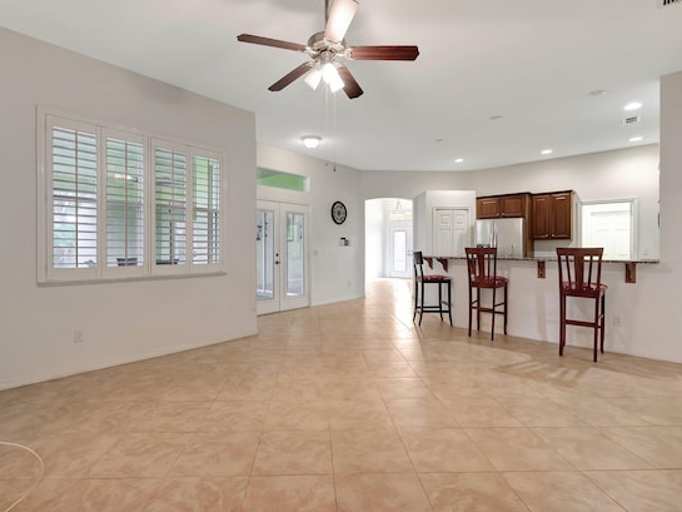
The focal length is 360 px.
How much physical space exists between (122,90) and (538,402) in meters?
4.64

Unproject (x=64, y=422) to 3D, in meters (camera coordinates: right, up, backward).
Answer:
(-1.87, -1.12, -2.35)

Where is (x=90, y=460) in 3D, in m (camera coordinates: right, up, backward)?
(-1.39, -1.13, -1.94)

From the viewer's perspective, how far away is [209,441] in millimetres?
2165

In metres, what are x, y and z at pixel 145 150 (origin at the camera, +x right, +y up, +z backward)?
(-2.05, 1.10, -3.67)

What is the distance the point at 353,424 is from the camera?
2.40 meters

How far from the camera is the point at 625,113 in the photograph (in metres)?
4.92

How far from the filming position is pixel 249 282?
4.75 metres

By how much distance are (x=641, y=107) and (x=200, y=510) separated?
6.14 metres

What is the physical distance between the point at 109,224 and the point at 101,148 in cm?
73

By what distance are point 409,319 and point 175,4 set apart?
194 inches

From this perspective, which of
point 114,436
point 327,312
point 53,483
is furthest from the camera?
point 327,312

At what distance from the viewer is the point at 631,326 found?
4.05 metres

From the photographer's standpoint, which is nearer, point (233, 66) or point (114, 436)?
point (114, 436)

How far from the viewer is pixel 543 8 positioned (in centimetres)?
271

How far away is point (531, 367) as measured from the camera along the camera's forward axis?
3602mm

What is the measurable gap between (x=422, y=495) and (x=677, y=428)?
190 cm

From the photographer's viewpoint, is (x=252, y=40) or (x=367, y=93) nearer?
(x=252, y=40)

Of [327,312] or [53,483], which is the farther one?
[327,312]

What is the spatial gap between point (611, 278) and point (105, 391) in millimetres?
5154

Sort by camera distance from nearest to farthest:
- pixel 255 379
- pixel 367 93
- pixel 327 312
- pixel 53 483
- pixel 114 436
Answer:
1. pixel 53 483
2. pixel 114 436
3. pixel 255 379
4. pixel 367 93
5. pixel 327 312

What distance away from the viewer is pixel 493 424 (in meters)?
2.43

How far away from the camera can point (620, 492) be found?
180 cm
